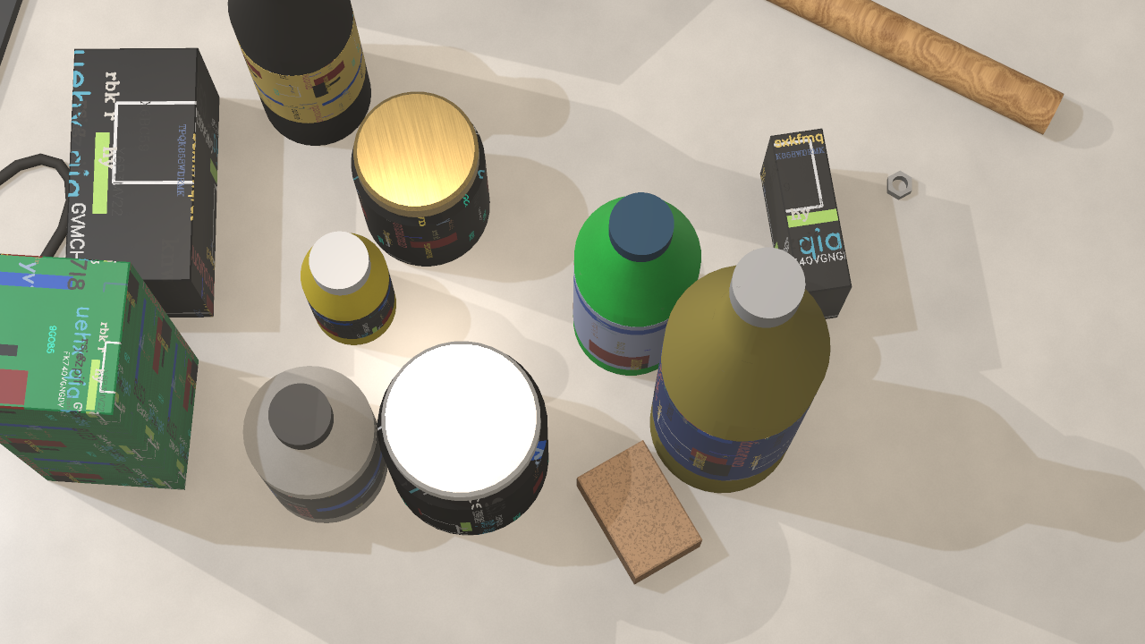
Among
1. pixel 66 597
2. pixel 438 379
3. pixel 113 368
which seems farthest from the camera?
pixel 66 597

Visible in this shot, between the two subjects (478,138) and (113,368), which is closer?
(113,368)

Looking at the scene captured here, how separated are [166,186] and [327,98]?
0.095m

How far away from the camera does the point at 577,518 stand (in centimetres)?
124.4

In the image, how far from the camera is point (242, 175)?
1.287m

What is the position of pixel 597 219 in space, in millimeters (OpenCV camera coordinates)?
(12, -49, 1130)

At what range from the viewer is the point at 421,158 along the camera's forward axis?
1179 mm

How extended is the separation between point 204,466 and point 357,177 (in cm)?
18.1

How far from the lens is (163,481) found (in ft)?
4.012

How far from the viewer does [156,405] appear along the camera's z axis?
3.766 feet

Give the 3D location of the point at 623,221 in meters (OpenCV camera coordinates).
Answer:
(0.023, -0.046, 1.084)

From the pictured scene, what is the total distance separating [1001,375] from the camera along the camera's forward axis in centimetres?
126.2

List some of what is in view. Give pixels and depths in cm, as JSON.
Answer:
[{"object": "nut", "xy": [903, 178], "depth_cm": 128.4}]

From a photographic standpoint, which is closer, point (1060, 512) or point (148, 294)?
point (148, 294)

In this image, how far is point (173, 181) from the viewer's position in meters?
1.203

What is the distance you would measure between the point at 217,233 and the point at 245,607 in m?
0.204

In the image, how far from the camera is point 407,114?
3.885 ft

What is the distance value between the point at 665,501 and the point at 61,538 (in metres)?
0.319
